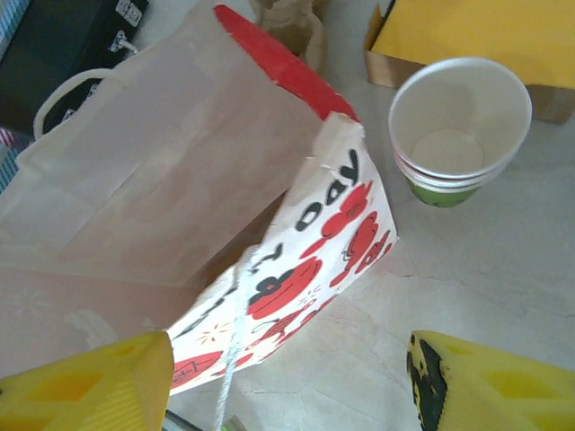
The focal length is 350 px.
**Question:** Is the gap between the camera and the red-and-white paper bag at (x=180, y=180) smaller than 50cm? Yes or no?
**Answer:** Yes.

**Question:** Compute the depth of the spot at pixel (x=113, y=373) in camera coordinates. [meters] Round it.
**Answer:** 0.07m.

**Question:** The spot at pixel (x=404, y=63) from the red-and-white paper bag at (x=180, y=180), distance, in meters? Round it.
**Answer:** 0.25m.

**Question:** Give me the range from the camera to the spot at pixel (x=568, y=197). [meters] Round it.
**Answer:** 0.33m.

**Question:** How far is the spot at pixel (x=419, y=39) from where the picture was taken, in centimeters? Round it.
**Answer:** 37cm.

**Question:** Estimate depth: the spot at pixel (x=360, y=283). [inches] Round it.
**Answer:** 15in.

